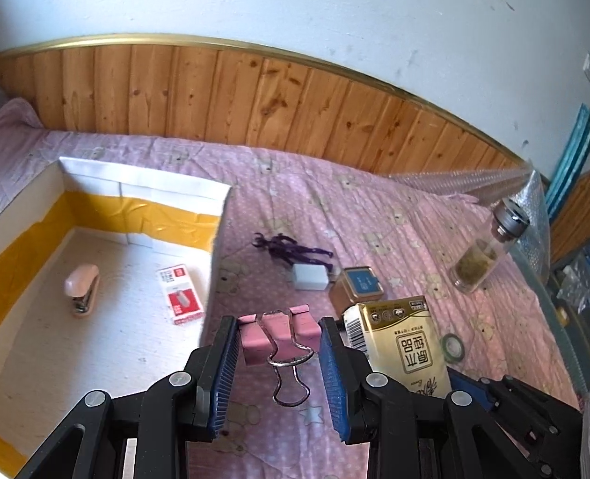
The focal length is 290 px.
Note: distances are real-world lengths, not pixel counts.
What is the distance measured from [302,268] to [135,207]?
0.23 meters

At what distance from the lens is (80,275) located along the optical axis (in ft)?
0.80

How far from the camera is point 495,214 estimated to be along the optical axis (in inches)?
16.22

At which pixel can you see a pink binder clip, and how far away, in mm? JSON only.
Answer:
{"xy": [277, 338], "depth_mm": 117}

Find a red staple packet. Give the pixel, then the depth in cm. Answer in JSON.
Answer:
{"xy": [181, 294], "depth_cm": 29.8}

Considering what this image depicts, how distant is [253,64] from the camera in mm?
496

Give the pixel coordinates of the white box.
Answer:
[209, 268]

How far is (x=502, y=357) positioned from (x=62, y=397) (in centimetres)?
62.3

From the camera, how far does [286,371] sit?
0.942ft

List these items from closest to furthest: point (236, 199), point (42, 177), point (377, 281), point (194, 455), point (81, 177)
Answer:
point (194, 455), point (42, 177), point (81, 177), point (377, 281), point (236, 199)

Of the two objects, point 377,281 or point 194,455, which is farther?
point 377,281

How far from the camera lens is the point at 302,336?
117mm

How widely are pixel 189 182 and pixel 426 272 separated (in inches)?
16.46

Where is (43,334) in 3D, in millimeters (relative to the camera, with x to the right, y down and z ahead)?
(-271, 101, 212)

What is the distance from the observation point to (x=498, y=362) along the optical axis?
36.8 centimetres

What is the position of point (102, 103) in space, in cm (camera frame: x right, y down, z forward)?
(-41.7, -31.0, 48.3)

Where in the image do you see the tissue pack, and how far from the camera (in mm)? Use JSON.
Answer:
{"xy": [408, 342], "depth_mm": 150}

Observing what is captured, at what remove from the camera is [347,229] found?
0.50 meters

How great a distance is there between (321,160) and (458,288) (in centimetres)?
41.3

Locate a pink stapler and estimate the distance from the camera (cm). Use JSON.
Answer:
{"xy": [82, 287], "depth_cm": 23.9}

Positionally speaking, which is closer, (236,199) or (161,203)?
(161,203)

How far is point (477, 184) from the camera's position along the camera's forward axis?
735mm
